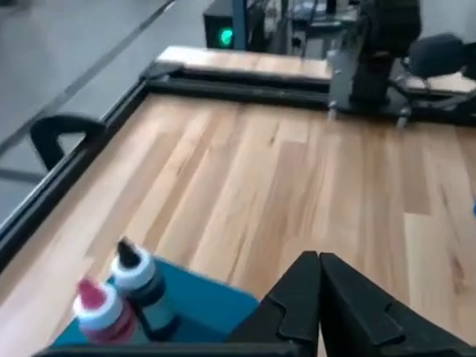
Which side of the frame, right or left, is free of the red cap near 93,295? -> right
To move the red cap near 93,295 farther from the middle of the picture, which way would it have to go, right or left? -> left
After a quarter turn to the left, which edge would the pink-capped bottle near 105,316 be closer to, the bottom or top? -> bottom
Turned upside down by a half turn, would the image show the pink-capped bottle near 105,316 in its right half? -> yes
